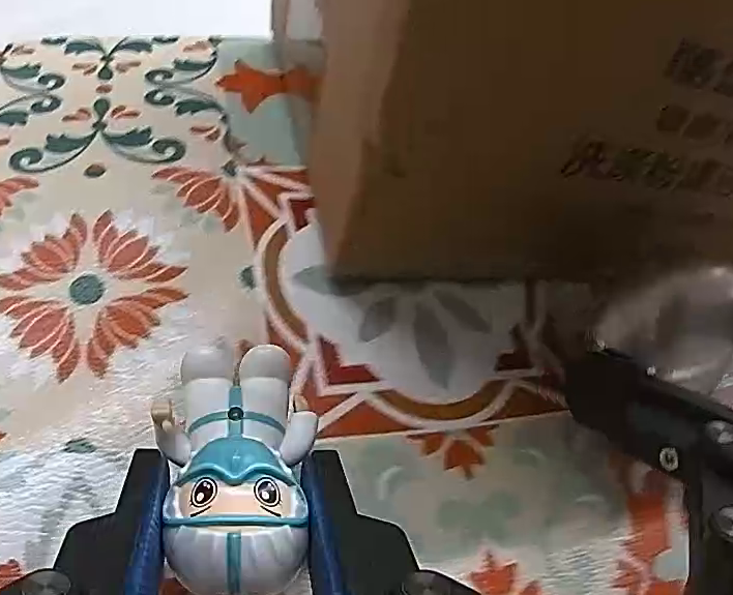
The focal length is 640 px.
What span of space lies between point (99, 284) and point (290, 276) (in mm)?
53

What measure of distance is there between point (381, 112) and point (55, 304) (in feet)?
0.32

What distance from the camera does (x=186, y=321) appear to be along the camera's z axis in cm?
15.8

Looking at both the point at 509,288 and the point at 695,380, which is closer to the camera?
the point at 695,380

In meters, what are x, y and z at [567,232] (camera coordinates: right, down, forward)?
(0.059, -0.019, 0.177)

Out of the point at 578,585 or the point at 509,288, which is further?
the point at 509,288

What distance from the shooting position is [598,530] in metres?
0.15

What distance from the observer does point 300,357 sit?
16.1 cm

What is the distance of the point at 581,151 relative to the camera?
151mm

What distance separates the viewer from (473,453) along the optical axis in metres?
0.16

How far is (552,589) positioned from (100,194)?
6.60 inches

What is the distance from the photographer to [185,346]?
154mm

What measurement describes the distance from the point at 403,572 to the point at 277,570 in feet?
0.07

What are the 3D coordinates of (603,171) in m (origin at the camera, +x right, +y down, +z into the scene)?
(0.063, -0.033, 0.158)

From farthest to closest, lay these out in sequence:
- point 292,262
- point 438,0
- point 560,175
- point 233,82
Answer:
point 233,82 → point 292,262 → point 560,175 → point 438,0

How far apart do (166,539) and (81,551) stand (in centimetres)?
1.7

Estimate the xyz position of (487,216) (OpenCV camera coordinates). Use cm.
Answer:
(3.2, -2.1, 16.5)

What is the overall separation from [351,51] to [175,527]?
11.1cm

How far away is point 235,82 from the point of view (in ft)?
0.76

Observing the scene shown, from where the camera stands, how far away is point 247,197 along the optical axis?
193mm

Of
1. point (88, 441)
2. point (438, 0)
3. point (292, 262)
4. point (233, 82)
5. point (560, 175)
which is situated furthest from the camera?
point (233, 82)

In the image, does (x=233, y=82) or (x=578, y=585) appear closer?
(x=578, y=585)

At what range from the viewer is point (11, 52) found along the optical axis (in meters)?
0.22
